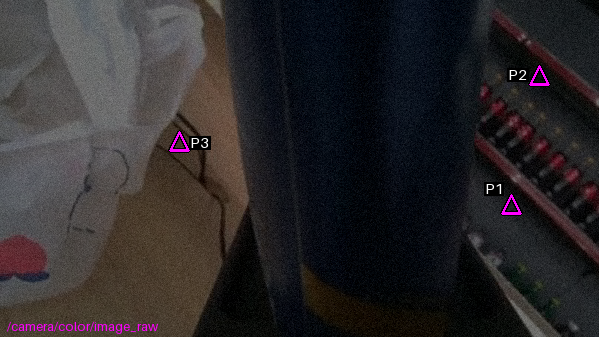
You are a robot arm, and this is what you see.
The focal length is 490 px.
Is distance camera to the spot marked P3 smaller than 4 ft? Yes.
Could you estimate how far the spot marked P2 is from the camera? ~6.0 ft.
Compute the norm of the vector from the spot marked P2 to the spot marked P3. ~5.4 ft.
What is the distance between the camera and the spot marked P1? ~6.2 ft.
